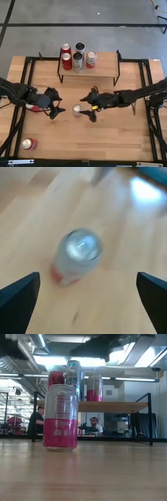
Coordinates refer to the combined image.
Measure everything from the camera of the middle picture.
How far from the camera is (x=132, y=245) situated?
41.5 centimetres

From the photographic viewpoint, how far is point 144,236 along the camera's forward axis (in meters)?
0.444

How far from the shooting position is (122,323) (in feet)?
1.031

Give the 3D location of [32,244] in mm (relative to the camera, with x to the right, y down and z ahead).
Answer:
(-111, -14, 318)

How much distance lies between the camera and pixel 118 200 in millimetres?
475

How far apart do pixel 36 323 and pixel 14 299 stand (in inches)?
8.83

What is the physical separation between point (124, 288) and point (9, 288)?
312mm

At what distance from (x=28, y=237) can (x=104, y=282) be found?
0.639ft

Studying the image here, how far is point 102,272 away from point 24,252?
0.177m

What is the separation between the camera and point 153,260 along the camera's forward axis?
418 mm

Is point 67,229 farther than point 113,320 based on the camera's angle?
Yes

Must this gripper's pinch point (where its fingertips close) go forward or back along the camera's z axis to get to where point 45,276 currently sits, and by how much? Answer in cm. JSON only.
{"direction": "forward", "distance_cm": 18.9}

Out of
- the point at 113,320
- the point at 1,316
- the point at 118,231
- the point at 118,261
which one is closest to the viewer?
the point at 1,316

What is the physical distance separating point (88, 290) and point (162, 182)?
1.726 ft

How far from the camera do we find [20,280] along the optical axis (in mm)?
86

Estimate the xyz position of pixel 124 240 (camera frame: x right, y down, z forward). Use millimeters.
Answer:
(108, -27, 412)

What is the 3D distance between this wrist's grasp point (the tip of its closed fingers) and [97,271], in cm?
23.8

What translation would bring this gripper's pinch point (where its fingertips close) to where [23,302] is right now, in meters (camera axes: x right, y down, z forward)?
(-0.035, 0.008, -0.032)

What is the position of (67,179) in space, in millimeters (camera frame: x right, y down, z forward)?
(-49, -207, 437)

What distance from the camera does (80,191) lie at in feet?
1.425

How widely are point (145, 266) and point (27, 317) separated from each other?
0.369m

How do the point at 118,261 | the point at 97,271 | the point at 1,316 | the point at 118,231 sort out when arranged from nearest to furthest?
the point at 1,316 → the point at 97,271 → the point at 118,261 → the point at 118,231

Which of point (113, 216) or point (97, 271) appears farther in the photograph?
point (113, 216)

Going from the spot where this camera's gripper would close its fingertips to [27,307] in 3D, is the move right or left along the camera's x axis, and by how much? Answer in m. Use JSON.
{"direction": "left", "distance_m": 0.035}

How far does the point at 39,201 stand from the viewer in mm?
371

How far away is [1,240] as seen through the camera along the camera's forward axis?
0.298 metres

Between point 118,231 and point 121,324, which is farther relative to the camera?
point 118,231
